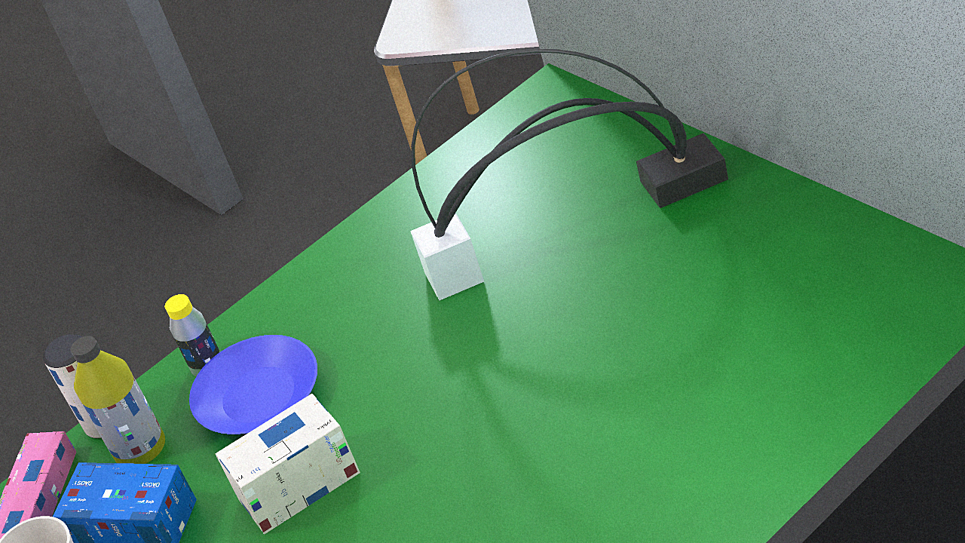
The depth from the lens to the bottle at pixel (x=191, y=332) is 204cm.
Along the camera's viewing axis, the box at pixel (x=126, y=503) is 187cm out.
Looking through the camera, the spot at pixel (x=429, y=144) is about 387cm away.
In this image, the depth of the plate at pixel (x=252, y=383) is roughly 205cm.
